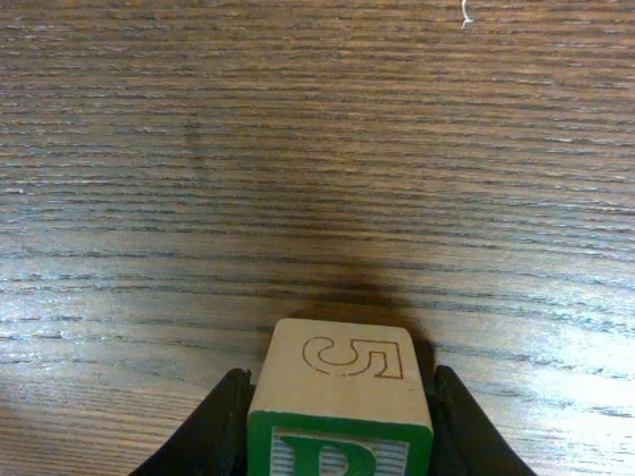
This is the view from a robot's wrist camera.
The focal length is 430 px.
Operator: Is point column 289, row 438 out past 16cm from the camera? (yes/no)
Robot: no
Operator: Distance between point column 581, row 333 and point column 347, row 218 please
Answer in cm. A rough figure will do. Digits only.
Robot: 6
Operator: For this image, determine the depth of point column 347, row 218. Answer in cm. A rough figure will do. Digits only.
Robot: 9
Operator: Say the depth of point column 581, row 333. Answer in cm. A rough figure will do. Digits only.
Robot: 9
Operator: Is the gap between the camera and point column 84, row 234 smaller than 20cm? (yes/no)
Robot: yes
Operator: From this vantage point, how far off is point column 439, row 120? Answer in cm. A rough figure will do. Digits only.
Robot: 8
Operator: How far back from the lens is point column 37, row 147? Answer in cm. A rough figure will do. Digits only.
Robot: 9
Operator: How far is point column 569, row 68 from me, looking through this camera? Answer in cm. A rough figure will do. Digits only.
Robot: 8
